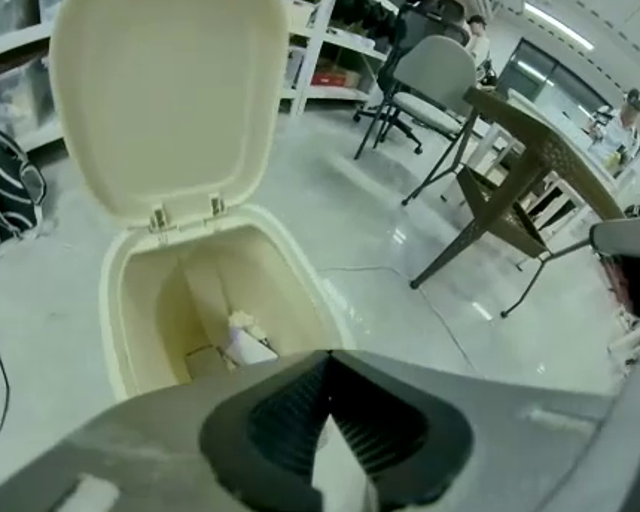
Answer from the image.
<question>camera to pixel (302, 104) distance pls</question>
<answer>~1475 mm</answer>
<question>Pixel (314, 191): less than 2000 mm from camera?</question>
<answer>yes</answer>
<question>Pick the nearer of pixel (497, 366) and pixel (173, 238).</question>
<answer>pixel (173, 238)</answer>
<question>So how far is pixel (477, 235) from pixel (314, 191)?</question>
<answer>~689 mm</answer>
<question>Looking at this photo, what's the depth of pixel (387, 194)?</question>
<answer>~1178 mm</answer>
